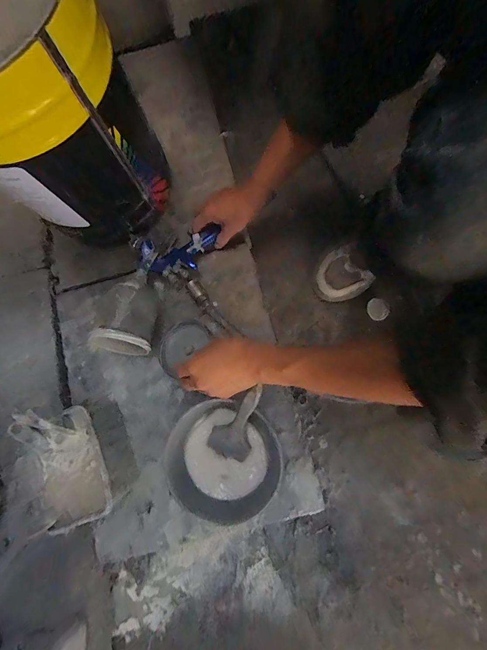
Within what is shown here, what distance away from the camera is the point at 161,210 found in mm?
589

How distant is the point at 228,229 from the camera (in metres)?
0.528

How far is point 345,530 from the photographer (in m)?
0.535

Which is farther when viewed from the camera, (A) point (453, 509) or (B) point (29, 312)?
(B) point (29, 312)

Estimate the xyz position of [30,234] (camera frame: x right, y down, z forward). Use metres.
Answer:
(-0.435, -0.185, 0.607)

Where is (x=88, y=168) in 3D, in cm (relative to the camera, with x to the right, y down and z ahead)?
(-25.4, -25.7, 48.7)

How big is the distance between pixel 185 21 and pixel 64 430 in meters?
0.685

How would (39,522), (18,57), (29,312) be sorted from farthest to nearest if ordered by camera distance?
(29,312)
(39,522)
(18,57)

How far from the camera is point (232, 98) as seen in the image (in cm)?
62.4

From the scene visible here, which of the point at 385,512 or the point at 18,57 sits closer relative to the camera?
the point at 18,57

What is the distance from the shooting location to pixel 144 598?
0.534 meters

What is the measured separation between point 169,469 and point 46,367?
1.086 ft

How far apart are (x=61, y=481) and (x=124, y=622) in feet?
1.073

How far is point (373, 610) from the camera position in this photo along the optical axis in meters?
0.499

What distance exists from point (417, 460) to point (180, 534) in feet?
1.451

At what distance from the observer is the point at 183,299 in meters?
0.548

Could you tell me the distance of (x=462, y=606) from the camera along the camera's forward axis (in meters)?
0.494

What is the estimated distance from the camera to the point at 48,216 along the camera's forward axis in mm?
482

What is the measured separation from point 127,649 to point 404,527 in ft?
1.732

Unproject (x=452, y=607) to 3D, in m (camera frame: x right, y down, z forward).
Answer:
(0.349, 0.472, 0.497)

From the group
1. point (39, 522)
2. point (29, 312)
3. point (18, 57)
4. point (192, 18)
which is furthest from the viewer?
point (29, 312)

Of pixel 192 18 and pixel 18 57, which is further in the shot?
pixel 192 18

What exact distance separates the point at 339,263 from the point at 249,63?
1.404 feet
